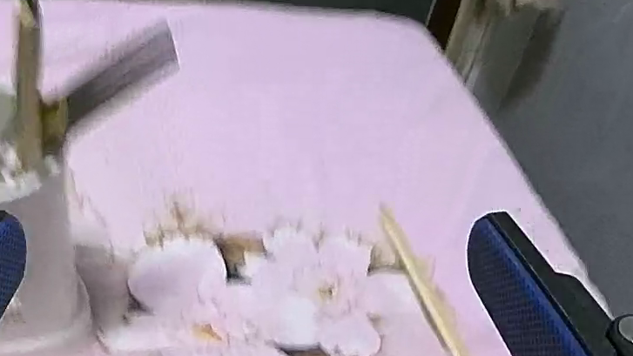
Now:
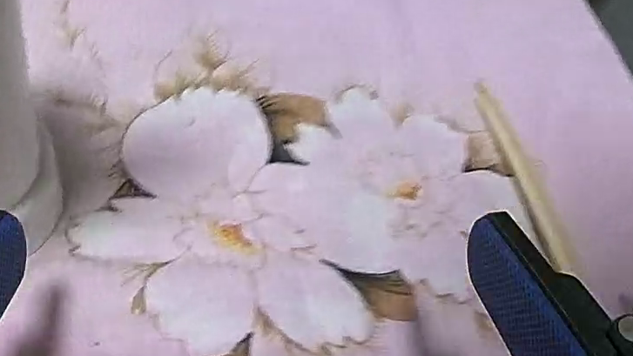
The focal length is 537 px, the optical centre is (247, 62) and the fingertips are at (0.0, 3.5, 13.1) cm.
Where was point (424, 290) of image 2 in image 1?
[337, 355]
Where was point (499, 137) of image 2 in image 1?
[395, 244]
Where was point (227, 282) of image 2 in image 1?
out of view
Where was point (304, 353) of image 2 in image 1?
out of view
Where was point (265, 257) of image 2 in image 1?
[228, 342]
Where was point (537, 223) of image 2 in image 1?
[427, 313]
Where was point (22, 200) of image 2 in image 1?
[67, 327]
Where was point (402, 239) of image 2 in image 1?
[321, 323]
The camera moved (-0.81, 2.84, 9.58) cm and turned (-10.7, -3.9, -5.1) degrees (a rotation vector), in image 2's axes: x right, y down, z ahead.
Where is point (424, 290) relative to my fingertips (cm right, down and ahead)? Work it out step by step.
Same point in image 1: (337, 355)
Lens distortion: too large to triangulate
Estimated depth ≈ 16.0 cm
Right of the camera ≈ 5.9 cm
Down from the camera ≈ 7.6 cm
From the fingertips = (right, down, depth) − fingertips = (5.9, 7.6, 16.0) − (0.0, 3.5, 13.1) = (5.9, 4.1, 2.9) cm
Would closing now pinch that exact spot? no
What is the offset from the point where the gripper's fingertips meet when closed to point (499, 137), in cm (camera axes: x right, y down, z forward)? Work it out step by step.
Same point in image 1: (395, 244)
Lens distortion: too large to triangulate
Estimated depth ≈ 22.1 cm
Right of the camera ≈ 11.3 cm
Down from the camera ≈ 3.4 cm
From the fingertips = (right, down, depth) − fingertips = (11.3, 3.4, 22.1) − (0.0, 3.5, 13.1) = (11.3, -0.1, 9.0) cm
Would closing now pinch that exact spot? no
